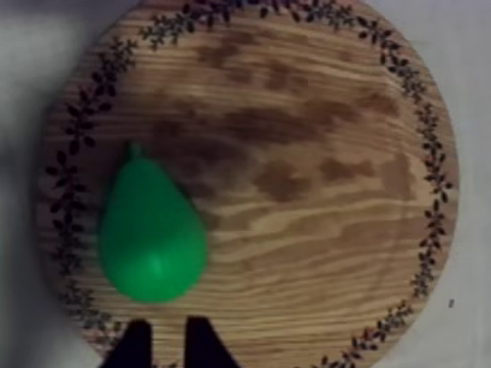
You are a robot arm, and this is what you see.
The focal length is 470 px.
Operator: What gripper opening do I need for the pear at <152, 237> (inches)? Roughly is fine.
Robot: About 2 inches.
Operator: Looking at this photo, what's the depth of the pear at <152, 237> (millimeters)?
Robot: About 239 millimeters.
